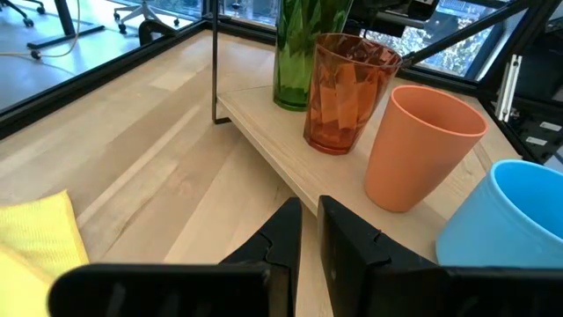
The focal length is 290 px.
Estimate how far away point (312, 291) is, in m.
0.246
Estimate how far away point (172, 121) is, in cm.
39.9
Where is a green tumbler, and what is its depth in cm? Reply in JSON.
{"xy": [310, 18], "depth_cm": 30.4}
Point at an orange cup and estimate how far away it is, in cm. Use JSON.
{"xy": [433, 127], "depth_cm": 20.5}
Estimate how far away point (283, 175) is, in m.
0.299
